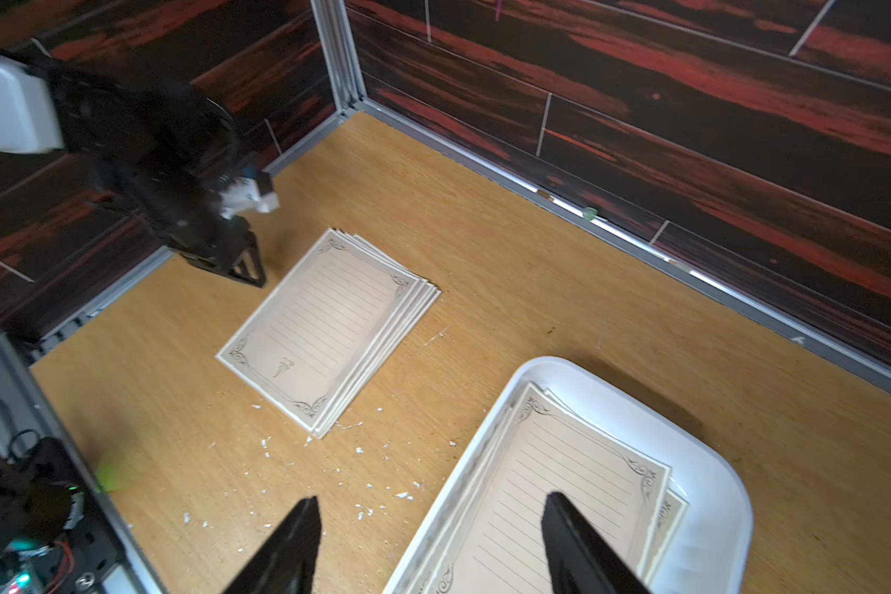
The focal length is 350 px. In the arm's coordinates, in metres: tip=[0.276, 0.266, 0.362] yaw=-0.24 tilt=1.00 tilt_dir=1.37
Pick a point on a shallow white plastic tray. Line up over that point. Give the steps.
Shallow white plastic tray: pixel (698, 582)
Where the gripper would land: (438, 531)
Error right in the picture ~ 0.243 m
Error up in the picture ~ -0.037 m
Picture right, in the arm's axes = (cos(yaw), sin(yaw)) = (cos(-0.24), sin(-0.24)) = (0.971, -0.238)
Picture up, in the arm's axes = (-sin(yaw), cos(yaw)) = (0.238, 0.971)
Move = error right * picture right + error up * picture up = 0.243 * (0.971, -0.238) + (-0.037) * (0.238, 0.971) = (0.227, -0.094) m
Target = tip + move = (0.276, 0.266) + (0.227, -0.094) = (0.503, 0.172) m
Length of the move = sqrt(0.227**2 + (-0.094)**2) = 0.246 m
Lined up already (within 0.02 m)? 0.246 >= 0.02, so no
